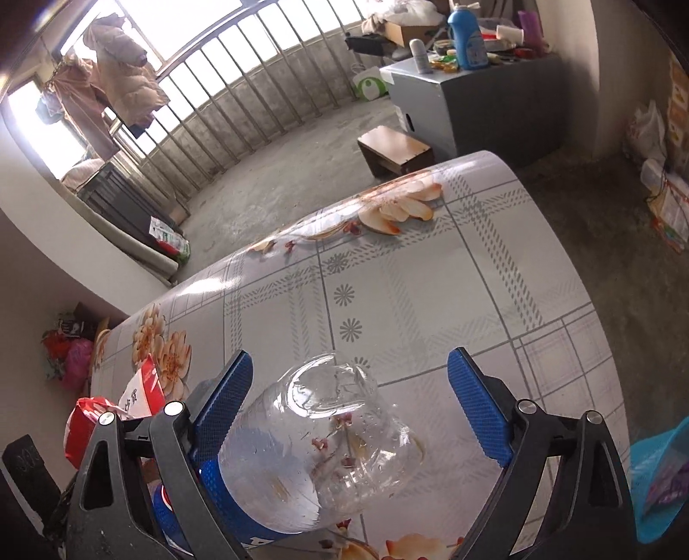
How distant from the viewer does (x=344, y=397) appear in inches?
5.57

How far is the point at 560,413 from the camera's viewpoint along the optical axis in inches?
3.58

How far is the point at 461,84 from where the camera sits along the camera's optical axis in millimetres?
503

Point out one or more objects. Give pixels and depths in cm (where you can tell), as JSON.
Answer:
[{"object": "grey cabinet", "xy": [481, 100], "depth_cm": 54.6}, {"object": "blue basket", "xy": [659, 486]}, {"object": "wooden stool", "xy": [393, 148], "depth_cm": 77.5}, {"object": "bottle", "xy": [327, 430], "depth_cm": 13.2}]

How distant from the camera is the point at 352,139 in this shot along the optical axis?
1.306 meters

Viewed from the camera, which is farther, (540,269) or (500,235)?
(500,235)

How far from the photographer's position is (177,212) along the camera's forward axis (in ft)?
5.324

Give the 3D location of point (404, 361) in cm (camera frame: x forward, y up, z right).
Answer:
(14.1, -4.3, 2.9)

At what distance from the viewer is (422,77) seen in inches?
21.49

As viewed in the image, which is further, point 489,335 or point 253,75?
point 253,75

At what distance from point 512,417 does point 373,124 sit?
1.586 metres

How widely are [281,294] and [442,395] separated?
13.7cm

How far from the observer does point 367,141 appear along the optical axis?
0.860 metres

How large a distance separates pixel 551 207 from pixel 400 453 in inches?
33.76

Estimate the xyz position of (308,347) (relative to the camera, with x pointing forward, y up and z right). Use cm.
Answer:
(16.8, -4.2, -2.9)

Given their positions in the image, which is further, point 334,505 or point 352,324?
point 352,324

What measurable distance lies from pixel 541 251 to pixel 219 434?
7.63 inches

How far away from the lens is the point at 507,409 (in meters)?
0.068
